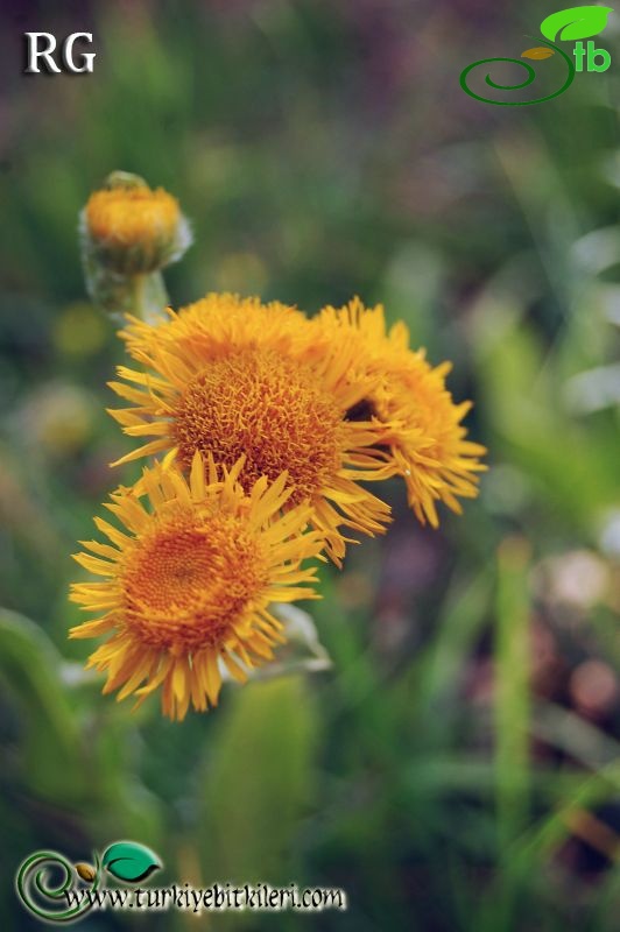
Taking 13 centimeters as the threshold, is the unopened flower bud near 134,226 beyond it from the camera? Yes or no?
yes

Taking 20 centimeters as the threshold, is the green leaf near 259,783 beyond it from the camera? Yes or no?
yes

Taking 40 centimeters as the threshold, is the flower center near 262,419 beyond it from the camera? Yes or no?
no

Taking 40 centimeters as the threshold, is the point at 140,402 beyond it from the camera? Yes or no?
no

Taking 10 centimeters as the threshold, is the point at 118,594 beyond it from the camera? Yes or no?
yes

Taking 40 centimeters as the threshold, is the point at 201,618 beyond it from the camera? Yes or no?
no

